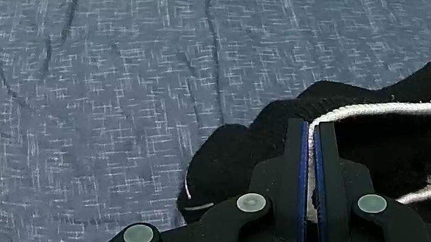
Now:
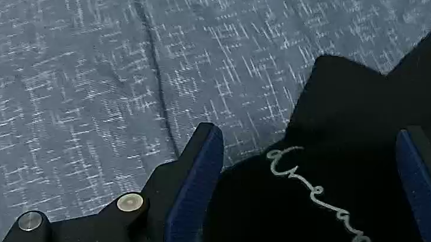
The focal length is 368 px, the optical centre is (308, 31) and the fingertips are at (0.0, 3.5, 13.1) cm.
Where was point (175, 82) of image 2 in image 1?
[228, 75]
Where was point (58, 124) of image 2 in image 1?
[141, 83]
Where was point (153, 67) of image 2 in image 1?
[215, 62]
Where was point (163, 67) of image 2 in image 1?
[221, 64]
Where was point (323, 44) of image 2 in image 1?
[329, 73]
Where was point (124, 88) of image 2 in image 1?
[193, 71]
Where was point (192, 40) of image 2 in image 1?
[243, 52]
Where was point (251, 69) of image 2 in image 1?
[279, 78]
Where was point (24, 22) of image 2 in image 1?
[123, 12]
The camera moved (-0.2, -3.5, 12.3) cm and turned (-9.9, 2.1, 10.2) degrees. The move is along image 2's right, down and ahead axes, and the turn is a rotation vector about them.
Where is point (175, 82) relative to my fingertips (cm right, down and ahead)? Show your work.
Same point in image 1: (228, 75)
Lens distortion: small
Corrected for the turn = (228, 75) rotated by (9.9, -2.1, -10.2) degrees = (218, 26)
Shift in y = 26 - 82 = -56 px
Pixels from centre = 26 - 31 = -5 px
Depth = (focal length × move down - pixels from centre × move ahead) / shift = (368 × (-3.5) - (-5) × 12.3) / (-56) = (-1288 - (-61.5)) / (-56) = -1226.5 / (-56) = 21.9 cm
Right of the camera ≈ -8.3 cm
Down from the camera ≈ 3.2 cm
Offset = (right, down, depth) - fingertips = (-8.3, 3.2, 21.9) - (0.0, 3.5, 13.1) = (-8.3, -0.3, 8.8) cm
Between the fingers? no
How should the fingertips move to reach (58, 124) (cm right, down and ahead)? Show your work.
Same point in image 1: (141, 83)
Lens distortion: too large to triangulate
Depth by eye ≈ 18.3 cm
Right of the camera ≈ -15.4 cm
Down from the camera ≈ 5.7 cm
Offset = (right, down, depth) - fingertips = (-15.4, 5.7, 18.3) - (0.0, 3.5, 13.1) = (-15.4, 2.2, 5.2) cm
Between the fingers? no
